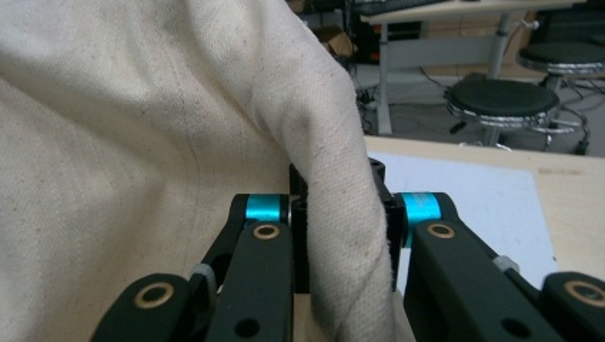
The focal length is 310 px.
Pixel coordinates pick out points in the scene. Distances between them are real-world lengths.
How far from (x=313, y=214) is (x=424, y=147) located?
383 mm

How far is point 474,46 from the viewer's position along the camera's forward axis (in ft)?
5.259

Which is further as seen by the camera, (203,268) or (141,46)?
(141,46)

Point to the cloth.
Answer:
(144,177)

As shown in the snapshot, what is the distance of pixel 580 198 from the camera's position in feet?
1.061

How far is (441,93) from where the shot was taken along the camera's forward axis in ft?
7.021

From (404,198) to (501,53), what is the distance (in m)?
1.871

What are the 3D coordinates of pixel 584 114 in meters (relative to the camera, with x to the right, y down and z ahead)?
(1.527, -0.303, 1.671)

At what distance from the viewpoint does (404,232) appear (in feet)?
0.283

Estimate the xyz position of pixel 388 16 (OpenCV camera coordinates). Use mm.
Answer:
(345, -621, 1241)

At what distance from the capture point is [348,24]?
2570 millimetres

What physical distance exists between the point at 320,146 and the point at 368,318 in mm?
42

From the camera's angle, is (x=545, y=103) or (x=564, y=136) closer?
(x=545, y=103)

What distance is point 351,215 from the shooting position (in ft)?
0.236

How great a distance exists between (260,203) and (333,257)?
1.11 inches

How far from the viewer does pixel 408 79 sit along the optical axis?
2426mm

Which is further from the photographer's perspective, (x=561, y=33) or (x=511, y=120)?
(x=561, y=33)

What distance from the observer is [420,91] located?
2.202 m
